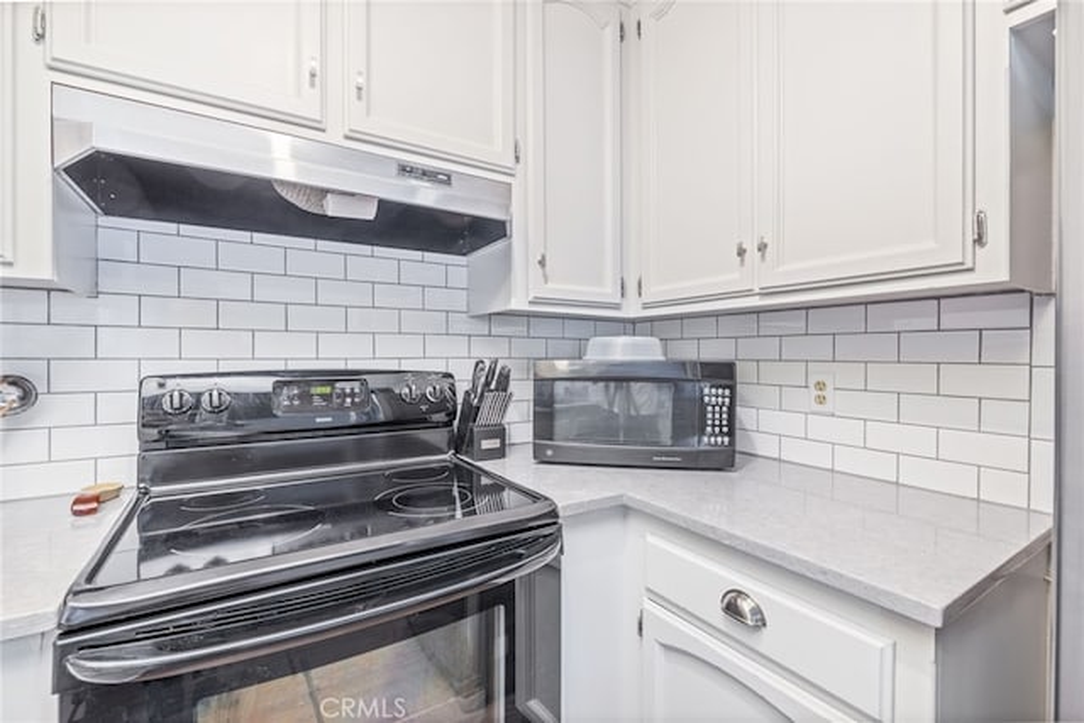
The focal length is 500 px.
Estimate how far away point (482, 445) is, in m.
1.47
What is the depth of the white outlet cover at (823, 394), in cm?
139.5
